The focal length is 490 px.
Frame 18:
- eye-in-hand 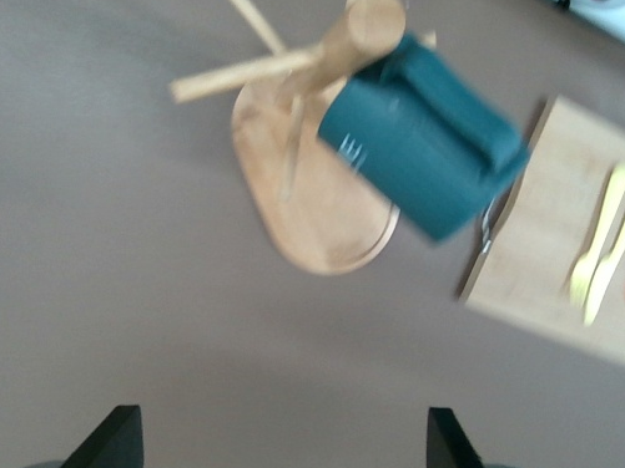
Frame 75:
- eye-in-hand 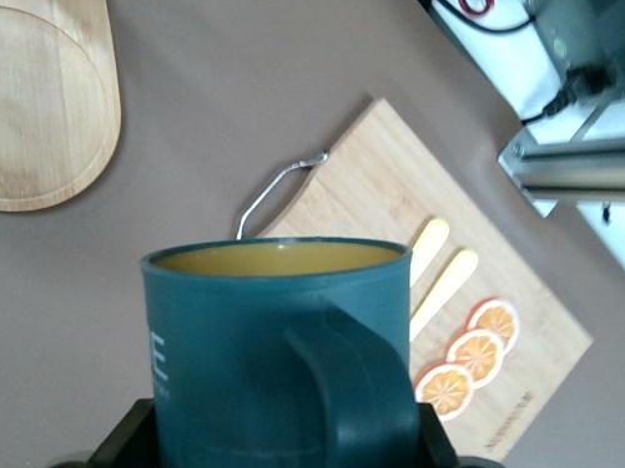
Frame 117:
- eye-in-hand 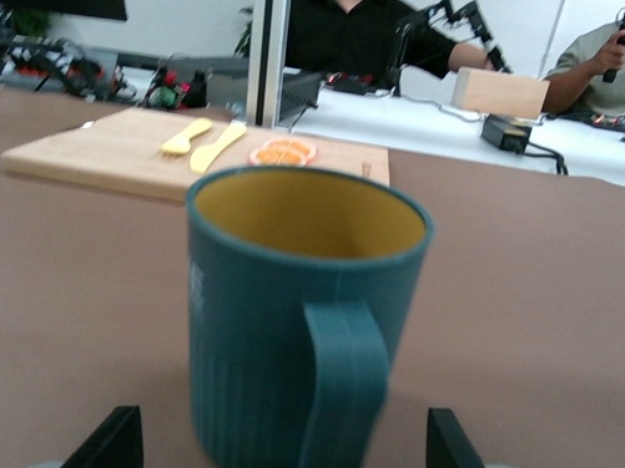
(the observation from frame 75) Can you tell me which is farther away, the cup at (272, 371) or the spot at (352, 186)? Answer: That's the spot at (352, 186).
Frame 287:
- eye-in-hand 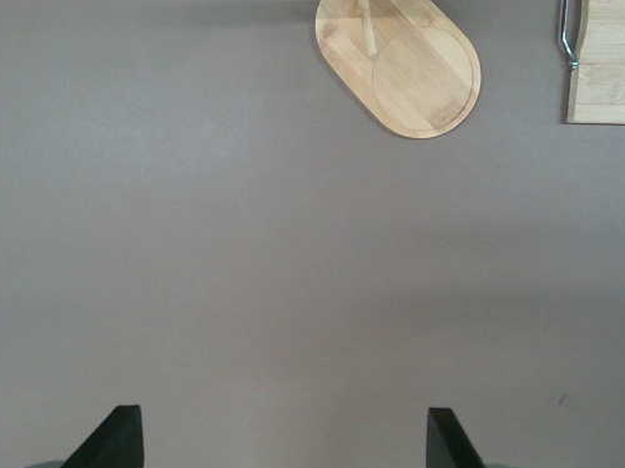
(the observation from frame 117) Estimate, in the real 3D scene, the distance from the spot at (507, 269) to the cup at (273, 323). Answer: approx 27.6 centimeters
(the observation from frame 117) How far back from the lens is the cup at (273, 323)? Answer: The camera is 13.4 centimeters from the cup at (273, 323).
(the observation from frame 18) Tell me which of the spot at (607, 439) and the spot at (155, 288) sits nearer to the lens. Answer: The spot at (155, 288).
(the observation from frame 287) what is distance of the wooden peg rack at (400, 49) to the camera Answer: 57.2 centimeters, roughly.
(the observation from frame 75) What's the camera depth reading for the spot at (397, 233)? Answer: 40.1 centimeters, roughly.
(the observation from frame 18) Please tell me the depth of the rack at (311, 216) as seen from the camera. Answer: Maybe 49.1 centimeters.
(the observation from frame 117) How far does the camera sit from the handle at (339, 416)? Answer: That's 12.2 centimeters.
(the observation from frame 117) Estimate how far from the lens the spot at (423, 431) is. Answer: Depth: 20.2 centimeters.
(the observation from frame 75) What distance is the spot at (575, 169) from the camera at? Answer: The camera is 37.5 centimeters from the spot at (575, 169).
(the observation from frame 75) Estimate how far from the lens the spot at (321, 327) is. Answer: The depth is 10.3 centimeters.
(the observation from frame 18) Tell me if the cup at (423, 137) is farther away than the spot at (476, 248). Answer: no
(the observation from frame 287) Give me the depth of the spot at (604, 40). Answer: 56.0 centimeters from the camera.
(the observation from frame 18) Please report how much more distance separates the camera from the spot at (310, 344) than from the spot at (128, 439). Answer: About 37.9 centimeters further away.
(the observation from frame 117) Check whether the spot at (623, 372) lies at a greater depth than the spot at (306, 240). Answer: yes
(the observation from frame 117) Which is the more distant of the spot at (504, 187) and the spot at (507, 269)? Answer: The spot at (504, 187) lies farther out.
